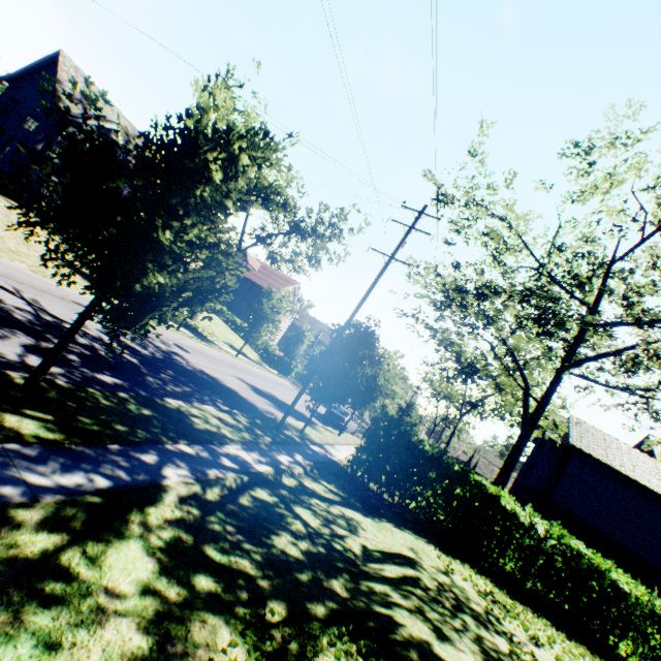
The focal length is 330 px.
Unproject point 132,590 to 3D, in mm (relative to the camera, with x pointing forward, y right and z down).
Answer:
(3729, -2231, 2930)

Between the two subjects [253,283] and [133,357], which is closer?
[133,357]

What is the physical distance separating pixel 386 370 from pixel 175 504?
1954 centimetres

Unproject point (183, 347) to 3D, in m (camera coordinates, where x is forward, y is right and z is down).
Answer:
(18.05, -8.04, 0.93)

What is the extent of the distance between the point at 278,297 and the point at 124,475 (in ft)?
77.1

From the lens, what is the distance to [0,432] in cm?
451

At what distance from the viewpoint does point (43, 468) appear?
14.5 ft

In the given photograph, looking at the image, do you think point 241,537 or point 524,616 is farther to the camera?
point 524,616

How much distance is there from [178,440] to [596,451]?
78.2 feet

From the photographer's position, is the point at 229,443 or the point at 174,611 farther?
the point at 229,443

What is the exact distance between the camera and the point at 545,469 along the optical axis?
68.3ft

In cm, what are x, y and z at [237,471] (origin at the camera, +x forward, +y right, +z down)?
(793, -224, 338)

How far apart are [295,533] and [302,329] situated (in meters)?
29.0

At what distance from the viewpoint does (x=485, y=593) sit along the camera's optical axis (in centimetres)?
918

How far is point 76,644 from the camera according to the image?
9.62ft

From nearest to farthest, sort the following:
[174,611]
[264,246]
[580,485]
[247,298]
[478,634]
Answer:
[174,611], [478,634], [580,485], [264,246], [247,298]

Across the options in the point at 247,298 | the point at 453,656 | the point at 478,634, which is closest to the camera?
the point at 453,656

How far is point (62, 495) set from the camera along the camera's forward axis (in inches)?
165

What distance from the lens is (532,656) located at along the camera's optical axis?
23.1 ft

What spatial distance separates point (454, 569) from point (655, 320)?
9285mm

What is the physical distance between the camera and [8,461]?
13.7 feet

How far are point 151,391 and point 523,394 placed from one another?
15.5 meters

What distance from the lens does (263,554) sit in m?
5.73
